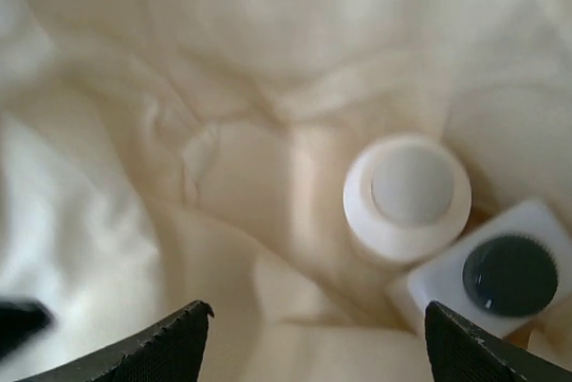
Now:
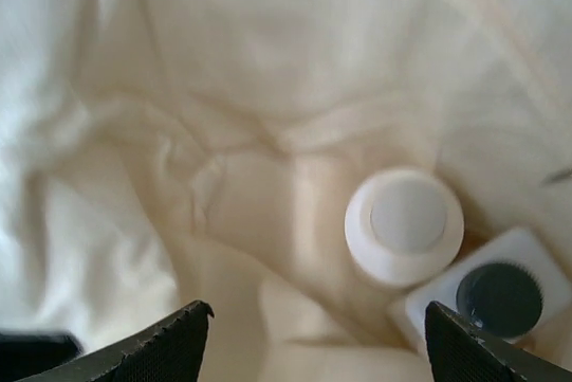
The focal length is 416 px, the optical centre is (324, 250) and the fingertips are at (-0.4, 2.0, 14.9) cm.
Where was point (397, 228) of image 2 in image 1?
[400, 198]
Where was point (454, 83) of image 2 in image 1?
[468, 35]
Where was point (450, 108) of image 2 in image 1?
[464, 64]
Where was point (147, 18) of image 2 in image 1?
out of view
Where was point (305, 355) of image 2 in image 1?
[300, 335]
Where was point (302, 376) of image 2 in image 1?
[296, 357]
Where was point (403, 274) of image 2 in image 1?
[405, 248]
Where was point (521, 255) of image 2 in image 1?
[535, 228]
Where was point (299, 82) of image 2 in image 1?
[299, 39]
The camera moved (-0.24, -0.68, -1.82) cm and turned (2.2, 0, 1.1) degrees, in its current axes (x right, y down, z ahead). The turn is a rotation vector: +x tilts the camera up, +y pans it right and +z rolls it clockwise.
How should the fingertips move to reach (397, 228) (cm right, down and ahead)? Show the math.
Same point in image 1: (400, 198)
Lens distortion: small
With the camera's turn undone = (400, 198) rotated by (-2.2, 0, -1.1) degrees = (399, 213)
Shift in y = 213 - 228 = -15 px
Pixels from centre = 213 - 250 = -37 px
Depth = (focal length * move down - pixels from centre * move ahead) / shift = (416 * (-0.68) - (-37) * (-1.82)) / (-15) = (-282.88 - 67.34) / (-15) = -350.22 / (-15) = 23.3 cm
Right of the camera = (x - centre x) * depth / focal length = (397 - 324) * 23.3 / 416 = 4.1 cm
Down from the camera = (y - centre y) * depth / focal length = (228 - 250) * 23.3 / 416 = -1.2 cm
Offset = (right, down, depth) - fingertips = (4.1, -1.2, 23.3) - (-0.4, 2.0, 14.9) = (4.5, -3.2, 8.4) cm
Would the fingertips close on that exact spot? no
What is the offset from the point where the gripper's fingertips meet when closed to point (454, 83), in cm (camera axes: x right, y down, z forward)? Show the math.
Same point in image 1: (468, 35)
Lens distortion: small
With the camera's turn undone = (468, 35) rotated by (-2.2, 0, -1.1) degrees = (461, 52)
Shift in y = 52 - 83 = -31 px
Pixels from centre = 52 - 250 = -198 px
Depth = (focal length * move down - pixels from centre * move ahead) / shift = (416 * (-0.68) - (-198) * (-1.82)) / (-31) = (-282.88 - 360.36) / (-31) = -643.24 / (-31) = 20.7 cm
Right of the camera = (x - centre x) * depth / focal length = (454 - 324) * 20.7 / 416 = 6.5 cm
Down from the camera = (y - centre y) * depth / focal length = (83 - 250) * 20.7 / 416 = -8.3 cm
Offset = (right, down, depth) - fingertips = (6.5, -8.3, 20.7) - (-0.4, 2.0, 14.9) = (6.9, -10.3, 5.8) cm
Would the fingertips close on that exact spot? no
